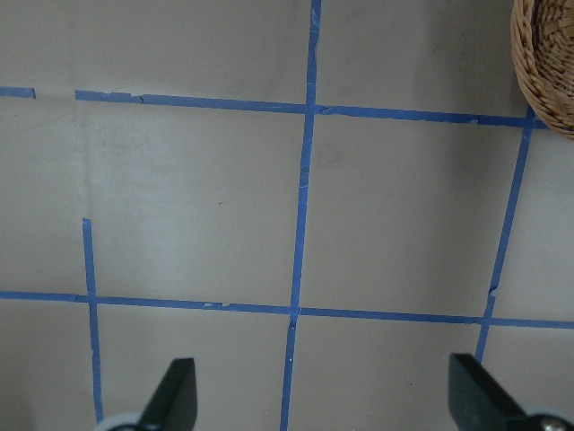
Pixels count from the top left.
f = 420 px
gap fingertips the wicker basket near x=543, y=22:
42.1 centimeters
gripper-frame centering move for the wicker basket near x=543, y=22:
right: 23.6 centimeters; up: 21.8 centimeters
